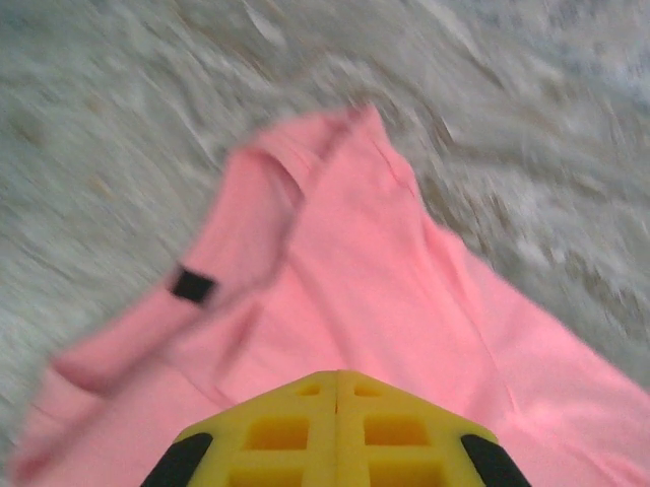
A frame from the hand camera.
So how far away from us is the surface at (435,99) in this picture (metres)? 0.313 metres
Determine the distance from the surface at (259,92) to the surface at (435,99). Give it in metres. 0.142 metres
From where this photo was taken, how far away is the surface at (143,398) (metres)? 0.193 metres
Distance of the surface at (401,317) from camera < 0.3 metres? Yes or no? yes
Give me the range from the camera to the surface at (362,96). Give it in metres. 0.285 metres
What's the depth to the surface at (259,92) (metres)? 0.253 metres
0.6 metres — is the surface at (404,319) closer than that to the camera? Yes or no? yes
